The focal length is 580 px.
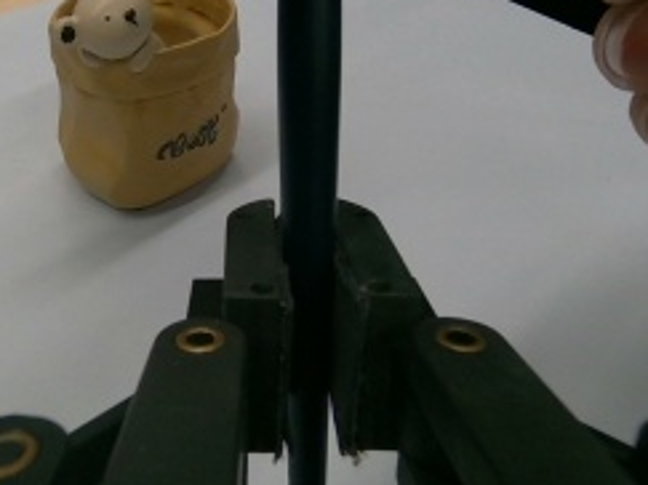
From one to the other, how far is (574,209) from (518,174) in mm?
30

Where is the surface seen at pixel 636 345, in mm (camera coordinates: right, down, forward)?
(118, 39, 243)

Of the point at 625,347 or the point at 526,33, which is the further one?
the point at 526,33

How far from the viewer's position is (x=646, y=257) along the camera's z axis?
10.86 inches

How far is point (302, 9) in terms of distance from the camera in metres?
0.07

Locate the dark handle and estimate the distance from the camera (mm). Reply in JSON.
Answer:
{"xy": [308, 97], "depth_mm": 74}

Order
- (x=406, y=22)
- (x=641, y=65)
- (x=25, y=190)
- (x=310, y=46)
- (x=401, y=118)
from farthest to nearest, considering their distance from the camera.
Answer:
(x=406, y=22) > (x=401, y=118) > (x=25, y=190) > (x=641, y=65) > (x=310, y=46)

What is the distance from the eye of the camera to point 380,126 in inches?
12.44

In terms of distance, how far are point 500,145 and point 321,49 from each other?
0.26 metres

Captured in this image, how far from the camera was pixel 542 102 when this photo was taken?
0.35 m

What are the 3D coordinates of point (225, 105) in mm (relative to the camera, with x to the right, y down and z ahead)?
(-44, -61, 249)

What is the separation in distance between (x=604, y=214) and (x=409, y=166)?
9.1 centimetres

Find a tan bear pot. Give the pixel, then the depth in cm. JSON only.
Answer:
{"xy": [148, 83], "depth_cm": 20.9}

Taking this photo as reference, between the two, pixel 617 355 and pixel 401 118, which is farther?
pixel 401 118

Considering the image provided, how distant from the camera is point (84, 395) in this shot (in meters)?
0.20

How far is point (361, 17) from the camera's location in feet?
1.29

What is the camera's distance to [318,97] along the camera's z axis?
0.07 m

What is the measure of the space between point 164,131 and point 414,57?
19.6 centimetres

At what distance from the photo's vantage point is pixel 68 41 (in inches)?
7.14
